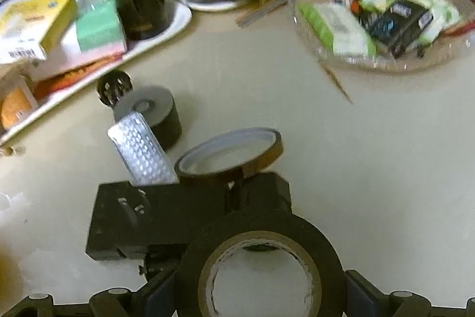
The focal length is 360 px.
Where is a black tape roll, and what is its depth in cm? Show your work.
Pixel: (285, 230)
Endpoints: (175, 293), (345, 293)
Apparent span = 345 - 175 = 170 px
Actual span ≈ 5.9 cm
Distance from the camera = focal length * actual span / apparent span = 360 * 5.9 / 170 = 12.5 cm
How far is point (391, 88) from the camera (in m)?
0.356
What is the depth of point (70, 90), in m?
0.370
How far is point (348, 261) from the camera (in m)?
0.260
